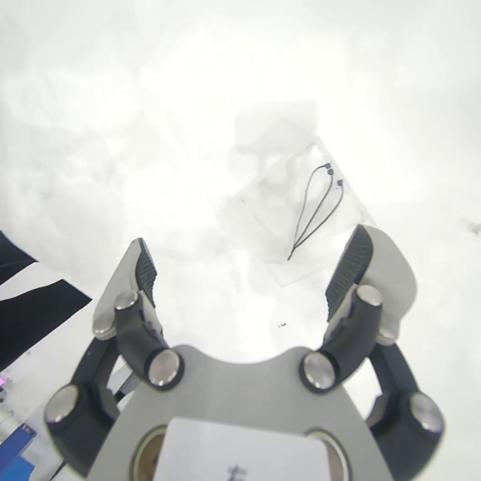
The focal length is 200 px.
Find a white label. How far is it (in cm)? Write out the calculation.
Position in the image: (198, 450)
Endpoints: (161, 449), (325, 449)
Size in the image = 325 − 161 = 164 px
Physical size ≈ 3.6 cm
Depth = focal length × physical size ÷ size in the image = 200 × 3.6 ÷ 164 = 4.4 cm
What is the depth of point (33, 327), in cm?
55.8
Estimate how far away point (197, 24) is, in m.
0.16
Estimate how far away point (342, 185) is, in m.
0.18
